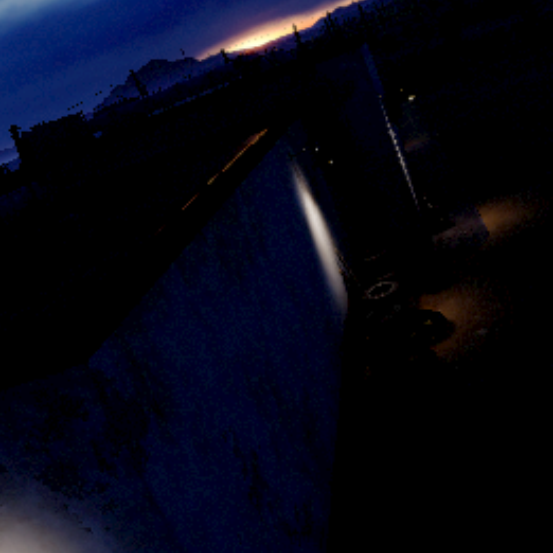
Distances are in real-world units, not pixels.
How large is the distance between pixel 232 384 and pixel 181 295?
0.90 m

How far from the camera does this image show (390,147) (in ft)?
45.4

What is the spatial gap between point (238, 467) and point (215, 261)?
181cm

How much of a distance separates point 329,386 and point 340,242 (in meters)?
5.14

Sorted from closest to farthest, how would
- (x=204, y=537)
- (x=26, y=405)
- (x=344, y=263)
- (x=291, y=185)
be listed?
(x=26, y=405), (x=204, y=537), (x=291, y=185), (x=344, y=263)

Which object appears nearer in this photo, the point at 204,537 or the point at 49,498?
the point at 49,498

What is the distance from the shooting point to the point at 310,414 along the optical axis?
7411mm

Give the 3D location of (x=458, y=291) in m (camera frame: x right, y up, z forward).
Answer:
(3.43, -0.27, 12.55)

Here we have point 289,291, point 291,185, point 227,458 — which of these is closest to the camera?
point 227,458

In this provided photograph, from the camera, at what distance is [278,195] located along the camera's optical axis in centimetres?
940

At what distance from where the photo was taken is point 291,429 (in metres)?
6.63

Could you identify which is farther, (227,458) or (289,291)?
(289,291)

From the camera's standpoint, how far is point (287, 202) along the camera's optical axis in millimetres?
9800

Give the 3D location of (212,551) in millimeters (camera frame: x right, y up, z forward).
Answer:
(-379, -1690, 4379)

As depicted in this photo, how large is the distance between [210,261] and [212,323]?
25.7 inches

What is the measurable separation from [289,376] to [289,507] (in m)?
1.53

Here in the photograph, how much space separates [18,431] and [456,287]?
33.3 feet

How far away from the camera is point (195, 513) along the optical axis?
4.33 metres

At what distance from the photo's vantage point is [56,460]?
154 inches

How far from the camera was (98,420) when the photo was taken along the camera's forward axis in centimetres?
379

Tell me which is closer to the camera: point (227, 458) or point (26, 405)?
point (26, 405)

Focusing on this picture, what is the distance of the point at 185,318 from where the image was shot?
16.7 feet

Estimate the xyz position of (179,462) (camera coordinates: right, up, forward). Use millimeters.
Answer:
(-586, -1134, 4320)
